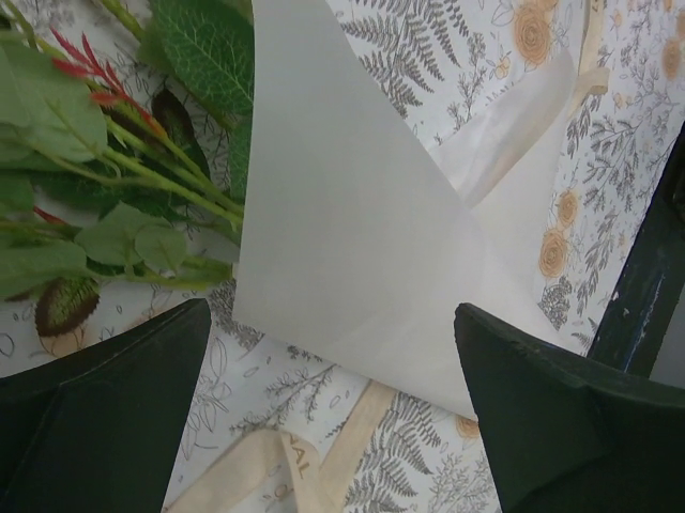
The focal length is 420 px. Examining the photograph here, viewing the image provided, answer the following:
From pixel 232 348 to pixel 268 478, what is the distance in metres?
0.081

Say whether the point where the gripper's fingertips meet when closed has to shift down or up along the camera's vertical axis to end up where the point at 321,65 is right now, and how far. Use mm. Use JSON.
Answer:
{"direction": "up", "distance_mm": 81}

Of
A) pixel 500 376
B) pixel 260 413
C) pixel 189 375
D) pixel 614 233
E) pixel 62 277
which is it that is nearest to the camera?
pixel 500 376

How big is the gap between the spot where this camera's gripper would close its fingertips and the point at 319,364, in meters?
0.107

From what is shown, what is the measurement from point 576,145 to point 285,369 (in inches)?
11.98

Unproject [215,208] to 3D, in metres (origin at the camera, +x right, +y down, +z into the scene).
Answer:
(-0.052, -0.022, 0.183)

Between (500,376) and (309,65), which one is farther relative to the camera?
(309,65)

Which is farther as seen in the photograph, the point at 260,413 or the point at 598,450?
the point at 260,413

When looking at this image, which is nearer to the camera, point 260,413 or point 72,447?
point 72,447

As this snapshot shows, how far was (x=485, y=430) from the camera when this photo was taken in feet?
0.392

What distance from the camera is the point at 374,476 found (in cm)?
27.6

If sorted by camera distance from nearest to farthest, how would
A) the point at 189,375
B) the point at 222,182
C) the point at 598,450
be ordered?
the point at 598,450
the point at 189,375
the point at 222,182

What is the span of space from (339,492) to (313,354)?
0.311ft

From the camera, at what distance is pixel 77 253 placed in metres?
0.150

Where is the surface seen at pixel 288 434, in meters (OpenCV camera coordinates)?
(-0.025, 0.096, 0.231)

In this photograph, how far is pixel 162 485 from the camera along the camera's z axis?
4.38 inches

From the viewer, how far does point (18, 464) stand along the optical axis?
0.061 metres

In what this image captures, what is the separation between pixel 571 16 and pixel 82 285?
0.392 metres

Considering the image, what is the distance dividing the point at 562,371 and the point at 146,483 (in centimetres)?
10.0

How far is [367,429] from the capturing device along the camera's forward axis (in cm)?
26.9

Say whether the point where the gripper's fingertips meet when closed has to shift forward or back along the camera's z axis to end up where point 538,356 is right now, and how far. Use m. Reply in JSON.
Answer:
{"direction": "back", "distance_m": 0.056}

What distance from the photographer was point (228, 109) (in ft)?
0.552

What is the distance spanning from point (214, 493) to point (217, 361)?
72 mm

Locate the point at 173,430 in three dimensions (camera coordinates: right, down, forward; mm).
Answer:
(-46, 49, 119)

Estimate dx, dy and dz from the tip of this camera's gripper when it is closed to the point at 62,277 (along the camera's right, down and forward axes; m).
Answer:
(-0.100, -0.012, 0.006)

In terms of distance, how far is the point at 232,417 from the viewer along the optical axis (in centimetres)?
22.3

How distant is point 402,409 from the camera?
28.3 centimetres
